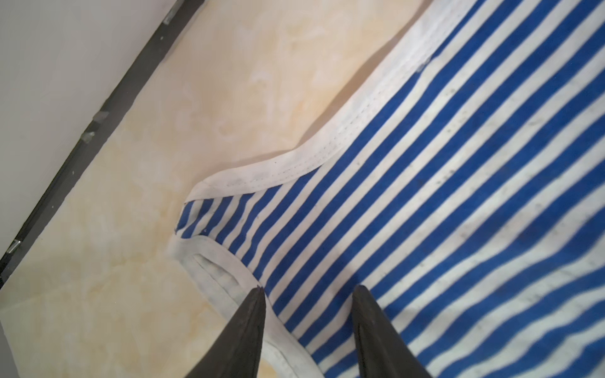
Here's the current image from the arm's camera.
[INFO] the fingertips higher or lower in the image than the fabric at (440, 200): Lower.
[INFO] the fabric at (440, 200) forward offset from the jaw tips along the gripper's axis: 0.8 centimeters.
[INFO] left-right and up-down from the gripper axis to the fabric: Right 5.3 centimeters, up 4.5 centimeters.
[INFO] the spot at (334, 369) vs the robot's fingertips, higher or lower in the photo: Lower.
